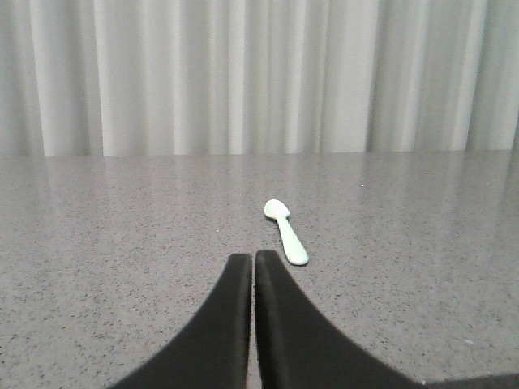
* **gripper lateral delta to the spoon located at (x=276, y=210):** 0.04 m right
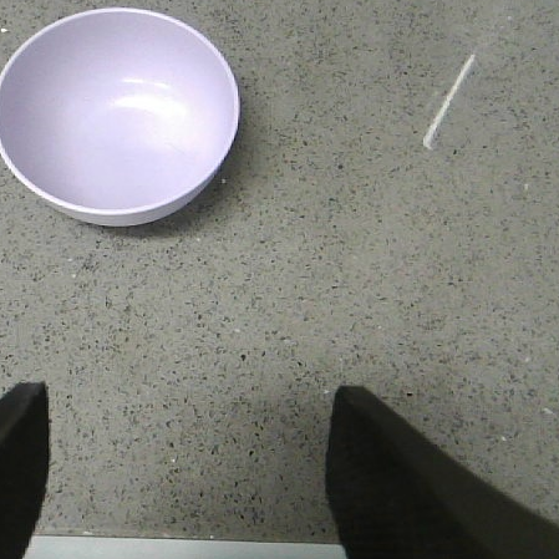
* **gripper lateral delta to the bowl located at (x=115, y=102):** 0.04 m left
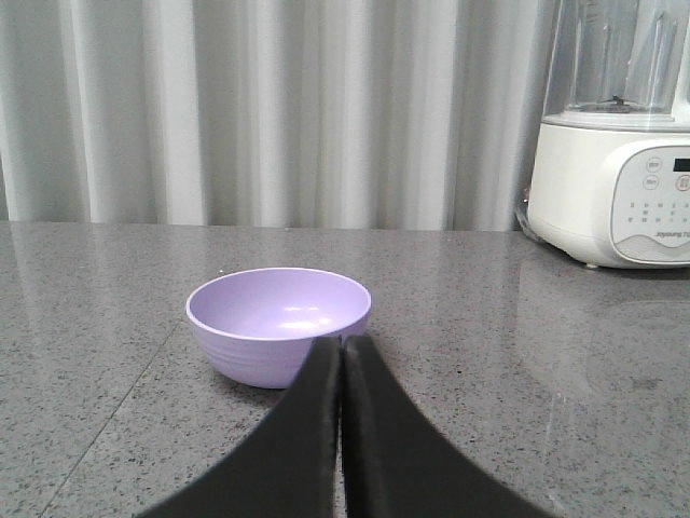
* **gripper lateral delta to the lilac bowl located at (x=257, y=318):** 0.07 m left
